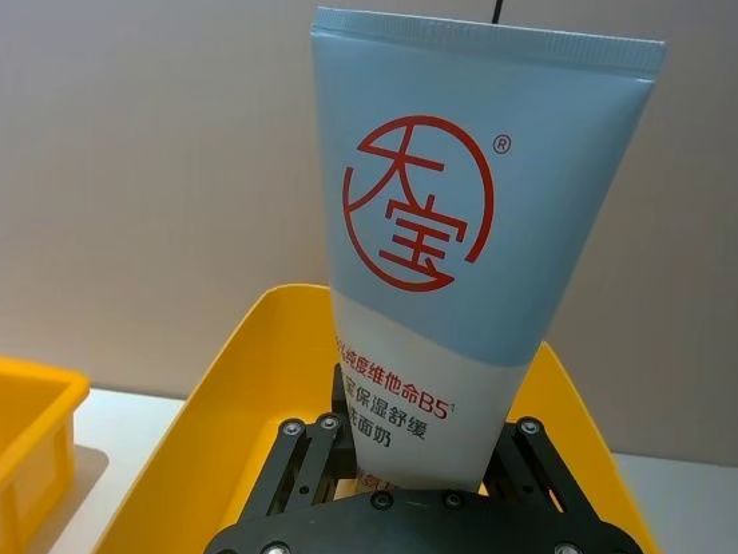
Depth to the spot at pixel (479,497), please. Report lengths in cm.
Approximately 12.1 cm.
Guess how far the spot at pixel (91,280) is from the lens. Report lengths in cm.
Approximately 39.3 cm.
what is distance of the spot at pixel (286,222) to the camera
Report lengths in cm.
Approximately 37.8 cm.
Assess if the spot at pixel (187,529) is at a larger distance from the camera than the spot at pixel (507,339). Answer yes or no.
Yes.
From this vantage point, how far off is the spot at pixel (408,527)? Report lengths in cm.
Approximately 11.3 cm.
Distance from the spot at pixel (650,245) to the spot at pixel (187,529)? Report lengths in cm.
Approximately 35.5 cm.
